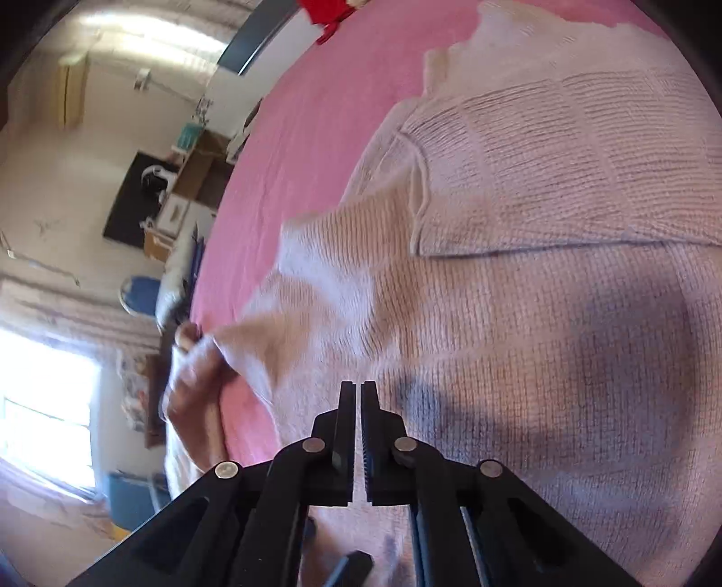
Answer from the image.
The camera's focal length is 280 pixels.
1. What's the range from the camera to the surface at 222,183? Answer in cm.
Somewhere near 163.9cm.
